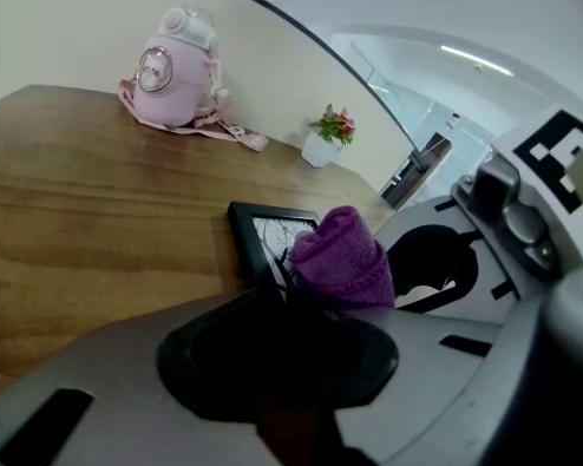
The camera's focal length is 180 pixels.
Distance between pixel (281, 216) and pixel (299, 188) please
a. 6.8 inches
b. 4.7 inches
Answer:
b
Tell me which of pixel (142, 136) and pixel (221, 46) sits nearer to the lens.
a. pixel (142, 136)
b. pixel (221, 46)
Answer:
a
depth from camera for pixel (117, 135)
a. 8.7 inches
b. 5.1 inches
c. 3.0 inches
d. 14.8 inches
Answer:
b
How far off is pixel (299, 188) from whoever took this picture?
a. 21.0 inches
b. 11.2 inches
c. 6.0 inches
Answer:
b
Say the depth of pixel (285, 223).
a. 7.1 inches
b. 15.0 inches
Answer:
a
Does the gap between the lens and pixel (226, 40) exceed 5 inches?
a. No
b. Yes
Answer:
b
Camera-to-pixel (281, 216) range?
a. 13.2 inches
b. 7.1 inches
c. 45.1 inches
d. 24.4 inches
Answer:
b
Measure pixel (226, 40) to pixel (285, 223), straight line.
a. 80.0 inches
b. 25.0 inches
c. 13.9 inches
d. 44.7 inches
Answer:
c
